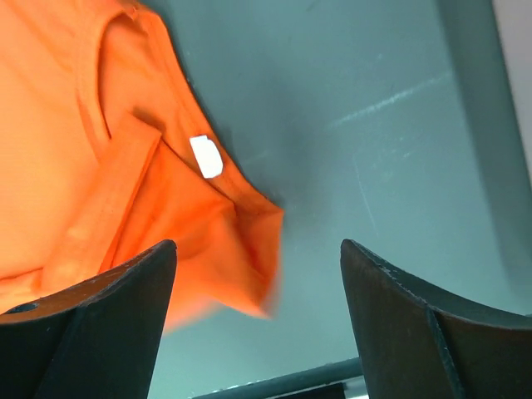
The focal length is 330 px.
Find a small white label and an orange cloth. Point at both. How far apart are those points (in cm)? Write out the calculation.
Small white label: pixel (208, 155), depth: about 20.8 cm
Orange cloth: pixel (102, 178), depth: about 21.1 cm
Gap in the image plane: about 7.1 cm
Depth gap = 21.1 - 20.8 = 0.3 cm
Distance = sqrt(gap in the image plane^2 + depth gap^2) = sqrt(7.1^2 + 0.3^2) = 7.1 cm
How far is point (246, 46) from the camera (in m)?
0.194
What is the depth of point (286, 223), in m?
0.229
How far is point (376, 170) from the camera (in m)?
0.210
